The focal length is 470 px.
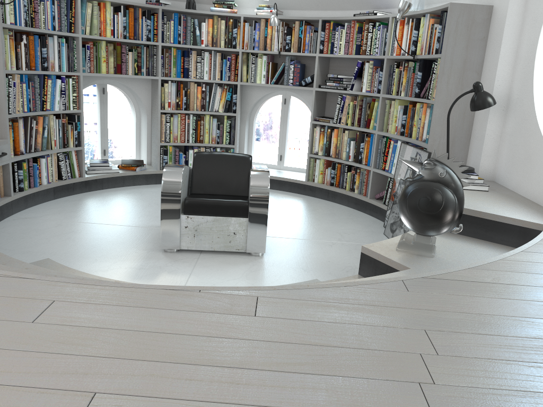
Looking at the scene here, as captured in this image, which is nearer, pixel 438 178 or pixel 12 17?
pixel 438 178

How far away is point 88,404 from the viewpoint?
40.0 inches

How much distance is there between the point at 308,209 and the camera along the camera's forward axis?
5120 millimetres

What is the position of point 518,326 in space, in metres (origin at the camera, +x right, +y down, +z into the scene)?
(0.78, 0.43, 1.48)

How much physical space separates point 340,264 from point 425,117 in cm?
162

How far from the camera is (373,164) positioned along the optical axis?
4965 mm

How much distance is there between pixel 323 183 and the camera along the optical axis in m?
5.61

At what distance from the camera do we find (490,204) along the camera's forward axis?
9.90 feet

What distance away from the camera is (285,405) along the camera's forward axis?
1052mm

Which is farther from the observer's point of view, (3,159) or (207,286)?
(3,159)

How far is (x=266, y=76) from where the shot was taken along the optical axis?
5.67 metres

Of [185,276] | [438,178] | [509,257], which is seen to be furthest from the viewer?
[185,276]

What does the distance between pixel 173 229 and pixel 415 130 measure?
7.93 ft

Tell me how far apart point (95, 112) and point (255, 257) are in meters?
21.1

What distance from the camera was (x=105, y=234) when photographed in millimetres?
3958

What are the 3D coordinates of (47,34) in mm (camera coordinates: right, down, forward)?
(-2207, -1534, 4641)

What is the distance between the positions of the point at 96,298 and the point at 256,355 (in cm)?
57

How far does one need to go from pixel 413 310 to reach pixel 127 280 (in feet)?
7.13

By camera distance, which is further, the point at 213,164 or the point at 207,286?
the point at 213,164

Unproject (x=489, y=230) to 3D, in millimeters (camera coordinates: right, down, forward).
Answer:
(1307, 248, 2816)

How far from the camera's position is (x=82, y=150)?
16.5 ft

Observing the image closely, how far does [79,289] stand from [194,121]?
4378mm

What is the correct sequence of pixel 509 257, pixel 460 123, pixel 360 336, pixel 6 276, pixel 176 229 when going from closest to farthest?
pixel 360 336
pixel 6 276
pixel 509 257
pixel 176 229
pixel 460 123
